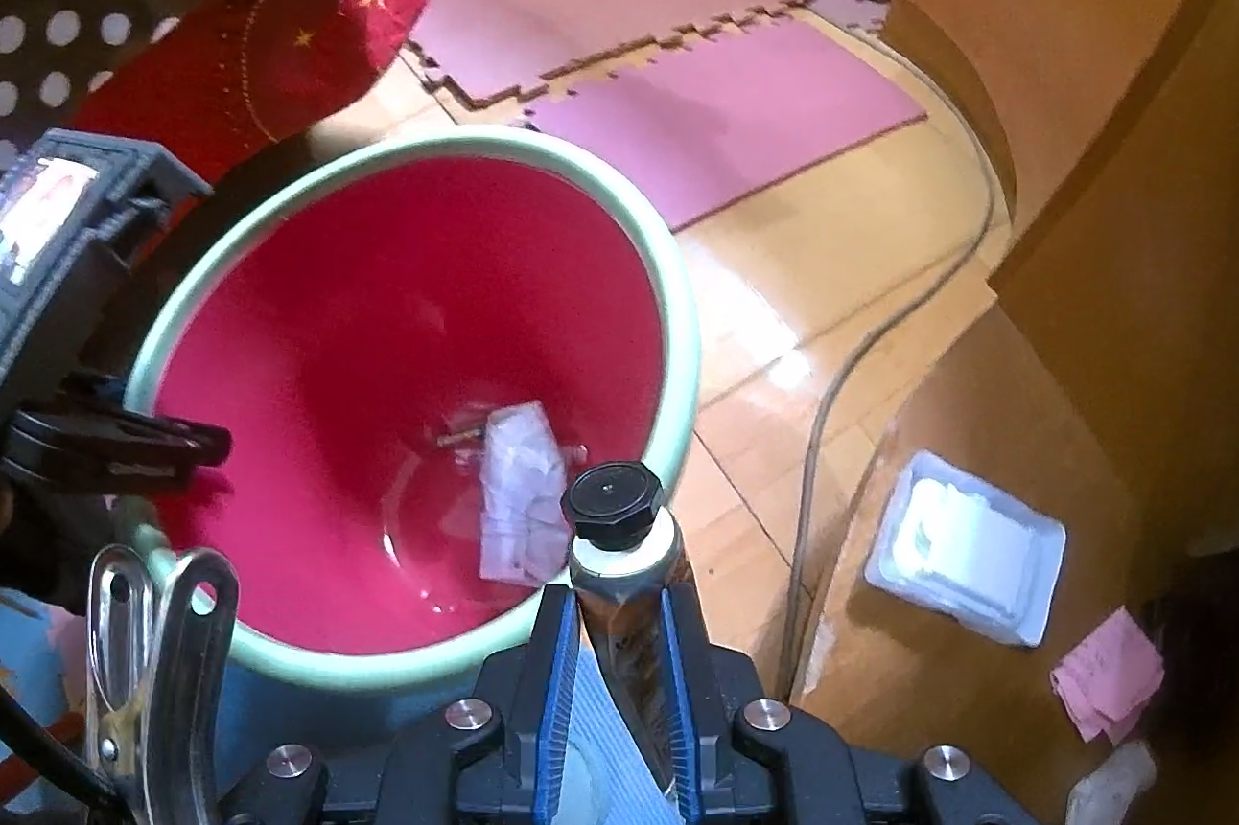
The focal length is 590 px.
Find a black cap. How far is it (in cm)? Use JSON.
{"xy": [613, 501], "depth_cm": 10.9}
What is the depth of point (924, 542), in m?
0.287
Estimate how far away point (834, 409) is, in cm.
47.1
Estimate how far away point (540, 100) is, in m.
0.593
